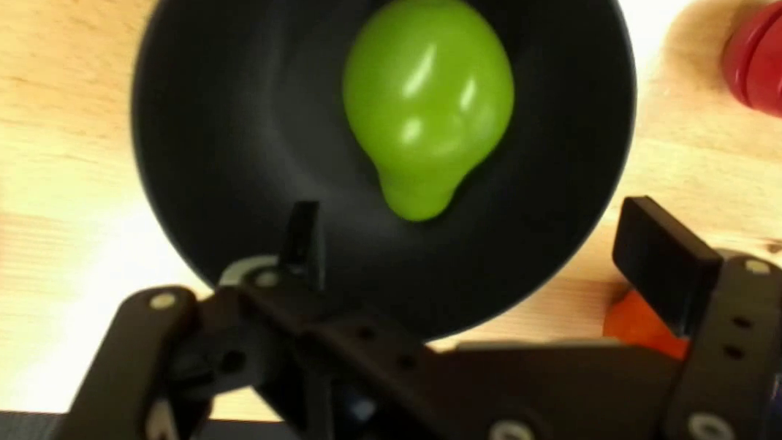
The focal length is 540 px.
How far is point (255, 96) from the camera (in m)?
0.23
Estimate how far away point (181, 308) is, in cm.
10.1
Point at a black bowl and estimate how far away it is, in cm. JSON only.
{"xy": [215, 122], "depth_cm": 20.9}
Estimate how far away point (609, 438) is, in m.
0.08
